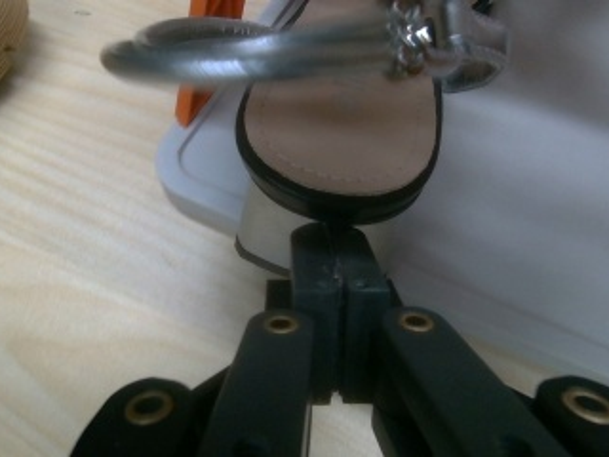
Operator: depth check: the sandal @ 339,134 beyond the spot at pixel 40,341?
Robot: No
Operator: how far away is the spot at pixel 598,223 from the camera in this shot
Report lengths in inches. Roughly is fine. Don't use digits.
Robot: Six inches
Operator: Not the pixel distance, the real one: how far is the sandal @ 339,134 from the spot at pixel 40,341, in inches? Roughly is fine. Don't use digits.
Robot: Five inches
Operator: Depth to the spot at pixel 446,168, please. Report lengths in inches. Roughly is fine. Don't use digits.
Robot: Six inches
